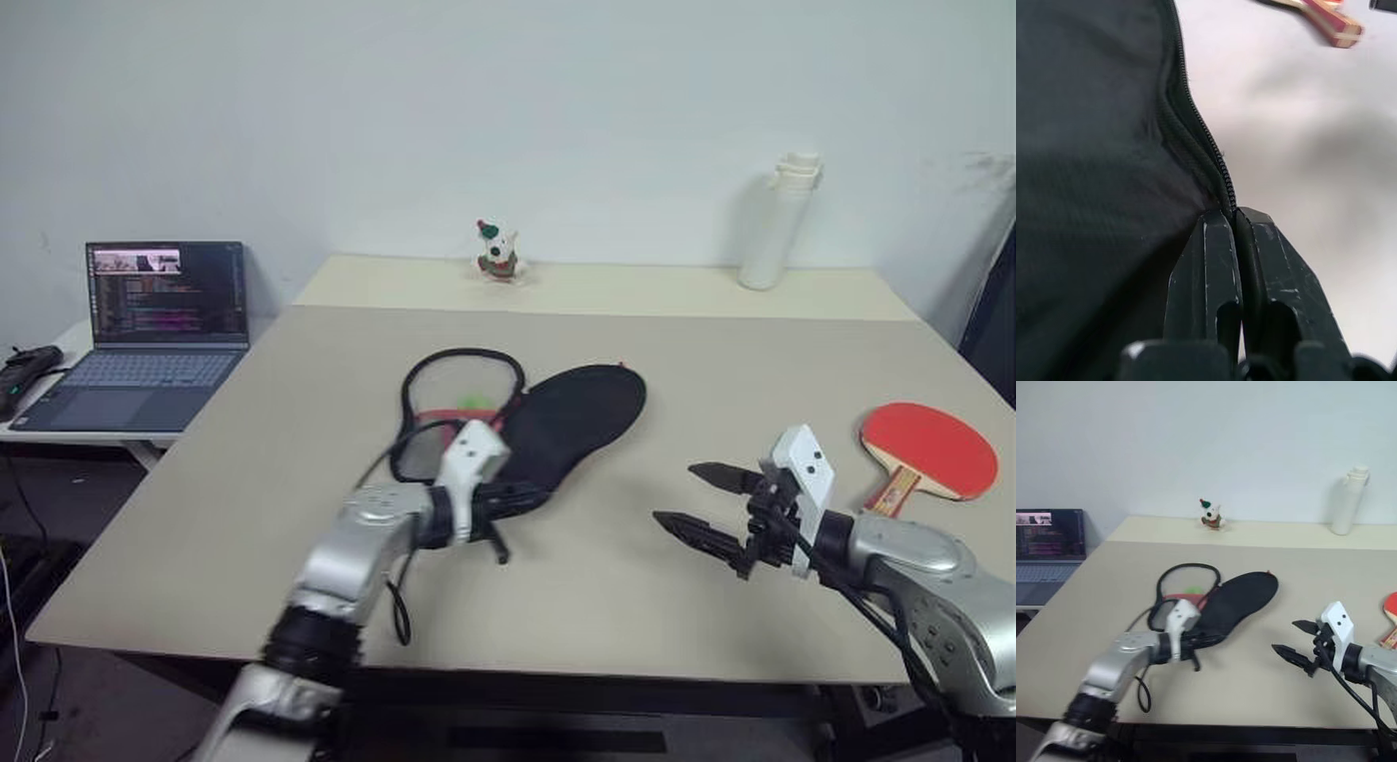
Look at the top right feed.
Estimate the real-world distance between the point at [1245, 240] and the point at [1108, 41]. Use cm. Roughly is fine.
18 centimetres
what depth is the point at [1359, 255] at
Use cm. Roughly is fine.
15 centimetres
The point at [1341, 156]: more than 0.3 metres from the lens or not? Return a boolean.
false
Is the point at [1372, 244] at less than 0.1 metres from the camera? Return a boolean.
false
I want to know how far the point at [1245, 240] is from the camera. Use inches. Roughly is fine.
3 inches
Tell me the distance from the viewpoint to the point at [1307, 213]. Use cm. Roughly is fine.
16 centimetres
